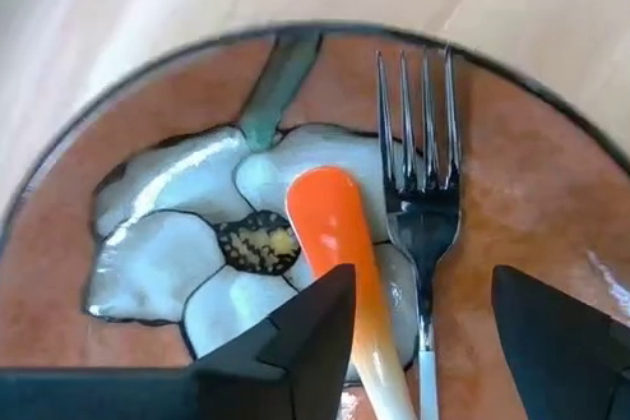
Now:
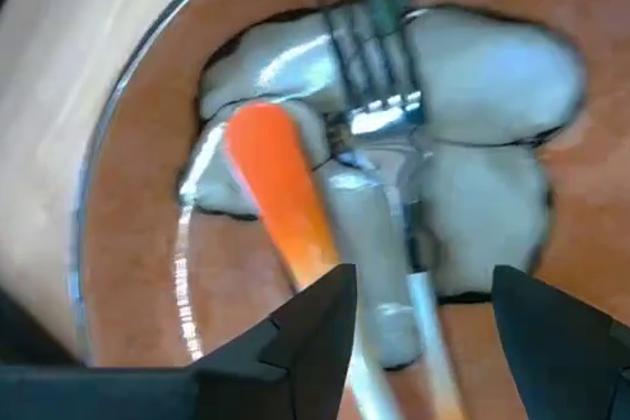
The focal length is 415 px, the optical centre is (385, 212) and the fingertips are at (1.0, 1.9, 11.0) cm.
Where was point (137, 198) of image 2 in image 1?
[43, 318]
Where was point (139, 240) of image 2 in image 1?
[47, 356]
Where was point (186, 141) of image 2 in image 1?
[88, 259]
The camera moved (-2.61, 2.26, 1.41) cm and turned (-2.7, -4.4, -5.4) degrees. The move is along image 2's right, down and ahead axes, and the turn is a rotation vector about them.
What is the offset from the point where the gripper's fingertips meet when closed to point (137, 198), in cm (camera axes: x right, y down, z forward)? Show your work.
Same point in image 1: (43, 318)
Lens distortion: small
Without the rotation = (43, 318) rotated by (2.7, 4.4, 5.4) degrees = (89, 263)
Parallax in y = 263 - 198 = 65 px
Pixels from centre = 263 - 212 = 51 px
Depth = (focal length · move down - pixels from centre · move ahead) / parallax = (415 · 2.26 - 51 · 1.41) / 65 = (937.9 - 71.91) / 65 = 865.99 / 65 = 13.3 cm
Right of the camera ≈ -8.1 cm
Down from the camera ≈ -0.5 cm
From the fingertips = (right, down, depth) - fingertips = (-8.1, -0.5, 13.3) - (1.0, 1.9, 11.0) = (-9.1, -2.4, 2.3) cm
Is that point where the fingertips would close? no
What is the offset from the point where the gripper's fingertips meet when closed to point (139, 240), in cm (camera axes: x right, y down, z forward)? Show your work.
Same point in image 1: (47, 356)
Lens distortion: small
Without the rotation = (47, 356) rotated by (2.7, 4.4, 5.4) degrees = (91, 298)
Parallax in y = 298 - 240 = 58 px
Pixels from centre = 298 - 212 = 86 px
Depth = (focal length · move down - pixels from centre · move ahead) / parallax = (415 · 2.26 - 86 · 1.41) / 58 = (937.9 - 121.26) / 58 = 816.64 / 58 = 14.1 cm
Right of the camera ≈ -8.5 cm
Down from the camera ≈ 1.0 cm
From the fingertips = (right, down, depth) - fingertips = (-8.5, 1.0, 14.1) - (1.0, 1.9, 11.0) = (-9.5, -0.9, 3.1) cm
Is that point where the fingertips would close? no
